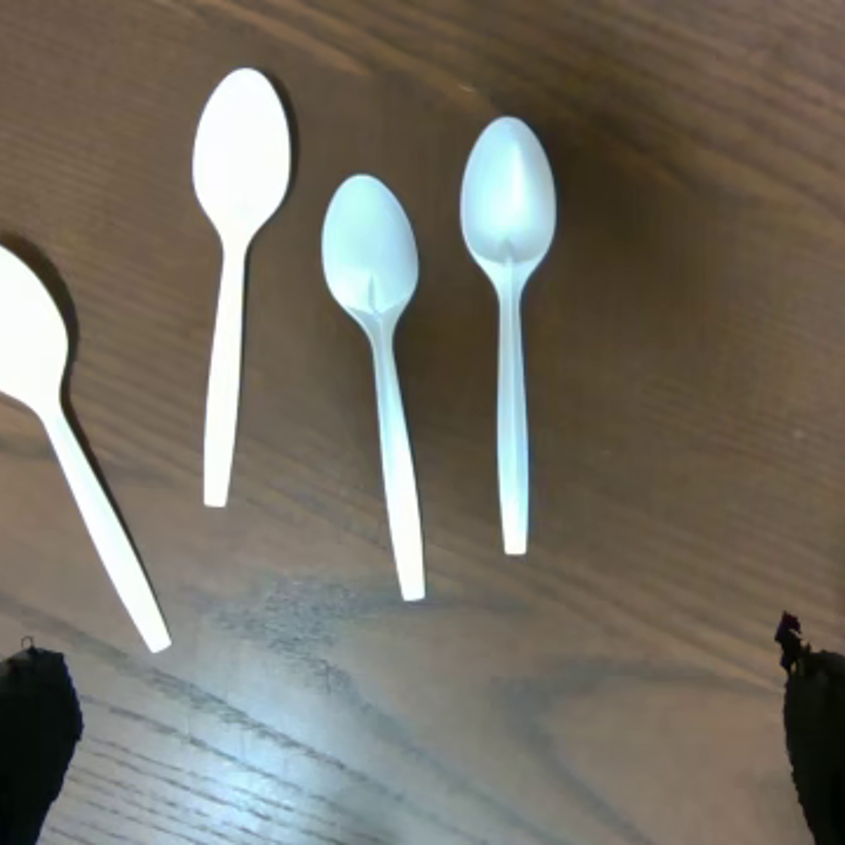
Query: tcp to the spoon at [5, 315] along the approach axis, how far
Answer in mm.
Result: 203
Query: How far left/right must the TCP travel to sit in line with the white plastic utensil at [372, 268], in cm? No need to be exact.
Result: 2 left
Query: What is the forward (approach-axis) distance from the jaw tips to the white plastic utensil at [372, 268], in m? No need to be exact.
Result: 0.22
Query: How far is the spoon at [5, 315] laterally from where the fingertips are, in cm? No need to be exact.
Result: 16 left
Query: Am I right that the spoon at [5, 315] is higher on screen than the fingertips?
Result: yes
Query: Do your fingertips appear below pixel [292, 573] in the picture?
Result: yes
